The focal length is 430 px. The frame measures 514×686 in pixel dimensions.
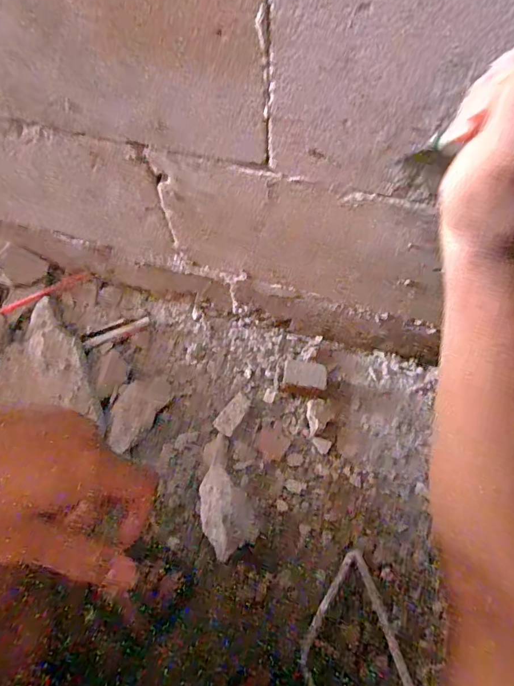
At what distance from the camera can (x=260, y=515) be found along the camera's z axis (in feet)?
2.070

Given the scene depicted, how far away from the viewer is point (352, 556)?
0.603 metres

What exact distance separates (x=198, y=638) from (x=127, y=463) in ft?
0.794

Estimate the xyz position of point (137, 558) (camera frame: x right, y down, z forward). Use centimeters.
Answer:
(-16.1, 29.0, 59.2)

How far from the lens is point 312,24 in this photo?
0.841ft

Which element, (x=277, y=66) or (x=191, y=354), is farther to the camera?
(x=191, y=354)

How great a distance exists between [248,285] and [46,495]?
15.08 inches

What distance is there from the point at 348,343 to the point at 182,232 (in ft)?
1.067

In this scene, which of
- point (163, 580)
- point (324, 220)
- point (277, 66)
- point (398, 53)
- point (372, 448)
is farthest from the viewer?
point (372, 448)

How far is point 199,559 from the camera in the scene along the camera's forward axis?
0.611 meters

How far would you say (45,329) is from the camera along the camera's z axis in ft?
2.260

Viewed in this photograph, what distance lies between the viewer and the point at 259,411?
67.1cm

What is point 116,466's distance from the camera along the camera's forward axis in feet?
2.046

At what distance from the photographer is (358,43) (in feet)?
0.853

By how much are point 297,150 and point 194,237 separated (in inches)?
8.31

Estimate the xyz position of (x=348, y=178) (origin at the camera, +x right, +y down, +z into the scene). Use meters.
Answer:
(0.079, -0.143, 0.366)

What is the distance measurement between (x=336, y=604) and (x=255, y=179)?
54.8 centimetres

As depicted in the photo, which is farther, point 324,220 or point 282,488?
point 282,488

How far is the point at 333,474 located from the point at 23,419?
17.17 inches

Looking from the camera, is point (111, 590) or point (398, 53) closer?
point (398, 53)

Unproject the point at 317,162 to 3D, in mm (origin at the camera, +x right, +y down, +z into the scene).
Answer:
(52, -155, 358)

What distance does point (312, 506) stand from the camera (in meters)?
0.631

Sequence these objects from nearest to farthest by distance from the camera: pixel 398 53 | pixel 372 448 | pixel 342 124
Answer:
pixel 398 53 < pixel 342 124 < pixel 372 448
